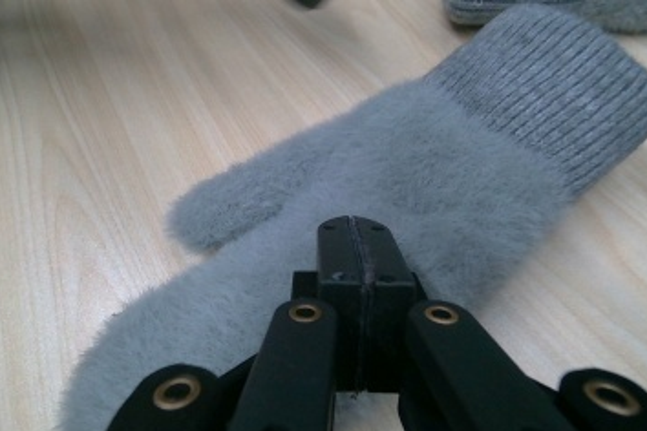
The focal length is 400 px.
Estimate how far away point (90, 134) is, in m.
0.202
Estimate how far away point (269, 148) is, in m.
0.185
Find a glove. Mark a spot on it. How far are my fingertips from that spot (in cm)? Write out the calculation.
Where the fingertips would meet: at (341, 242), depth ≈ 11.2 cm
Glove: at (459, 159), depth ≈ 12.2 cm
Forward = object depth - fingertip depth = 12.2 - 11.2 = 1.0 cm
Right of the fingertips ≈ 3.7 cm
Down from the fingertips ≈ -2.5 cm
Distance = √(forward² + right² + down²) = √(1.0² + 3.7² + (-2.5)²) = 4.6 cm
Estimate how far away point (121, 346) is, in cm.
13.5
